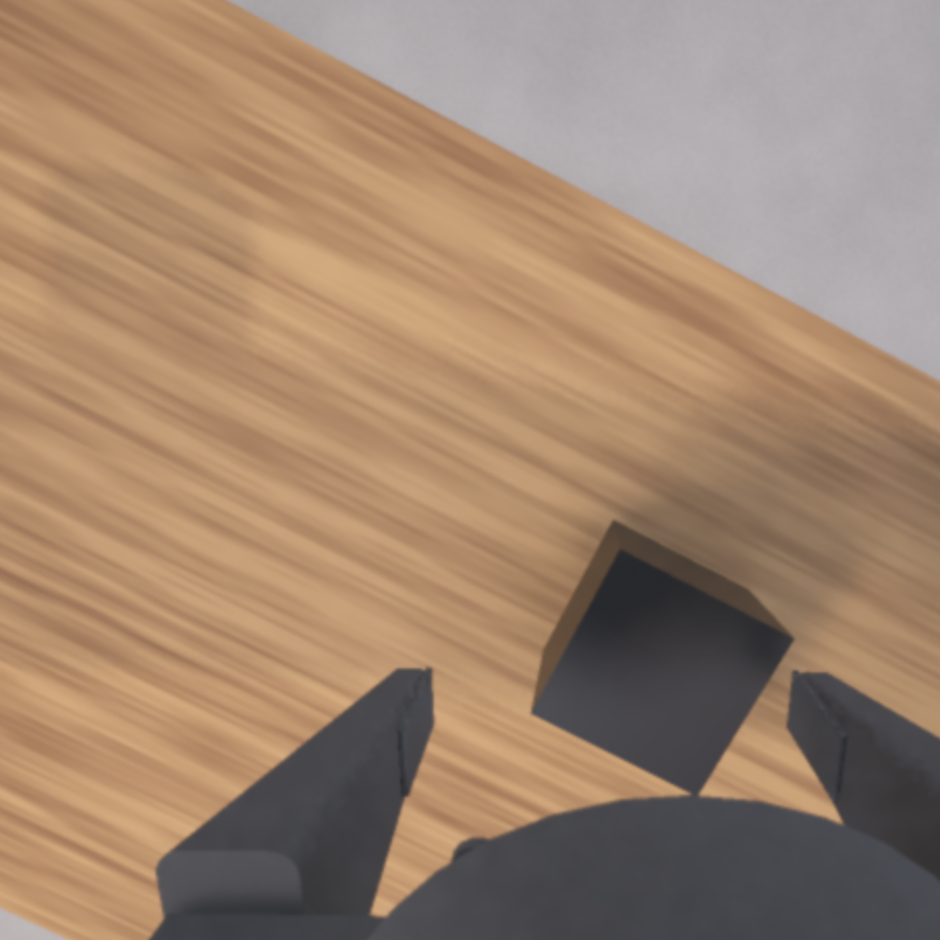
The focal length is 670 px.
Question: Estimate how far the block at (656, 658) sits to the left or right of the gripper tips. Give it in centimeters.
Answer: right 1.1

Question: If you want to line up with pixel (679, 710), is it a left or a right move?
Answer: right

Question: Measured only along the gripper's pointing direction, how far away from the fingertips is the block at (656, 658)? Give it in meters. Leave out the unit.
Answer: 0.016

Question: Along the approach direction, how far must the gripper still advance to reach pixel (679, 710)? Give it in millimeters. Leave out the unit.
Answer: 15

